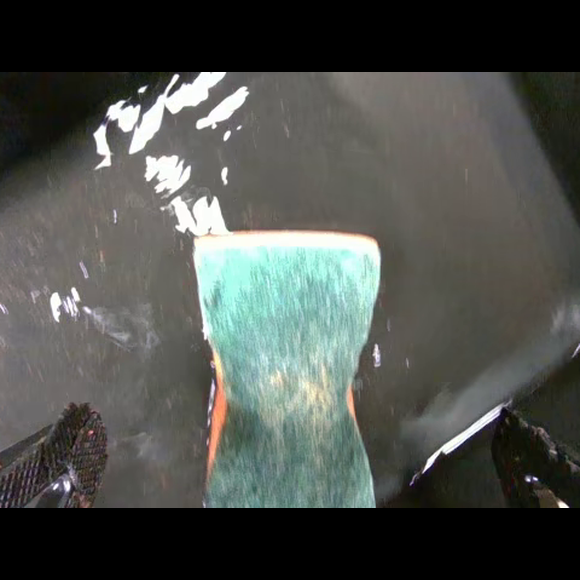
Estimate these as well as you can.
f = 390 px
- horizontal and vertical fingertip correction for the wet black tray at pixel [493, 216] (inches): 3.0 right, 1.2 up
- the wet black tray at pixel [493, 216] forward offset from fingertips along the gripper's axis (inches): 3.1
